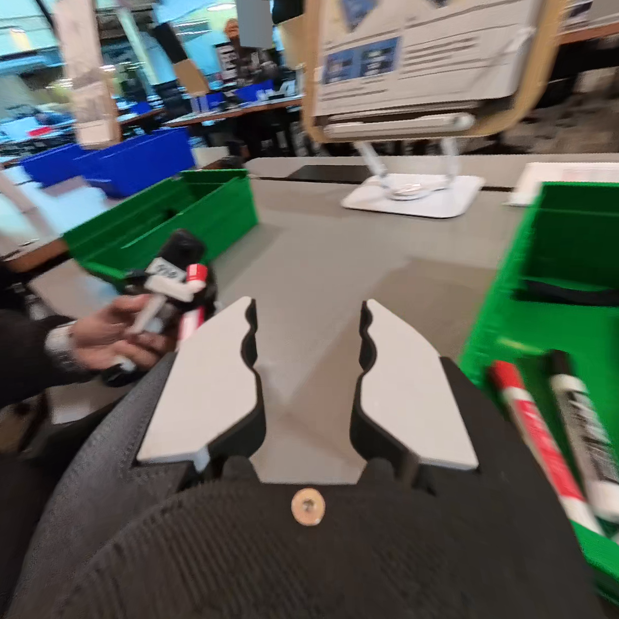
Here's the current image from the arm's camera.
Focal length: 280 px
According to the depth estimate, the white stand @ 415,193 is 20.4 inches from the camera.
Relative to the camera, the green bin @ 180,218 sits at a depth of 17.2 inches.
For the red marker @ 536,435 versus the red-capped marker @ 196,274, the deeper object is the red-capped marker.
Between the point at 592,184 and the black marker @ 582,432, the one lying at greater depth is the point at 592,184.
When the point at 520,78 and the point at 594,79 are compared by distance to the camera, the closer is the point at 520,78.
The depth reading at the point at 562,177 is 18.6 inches.
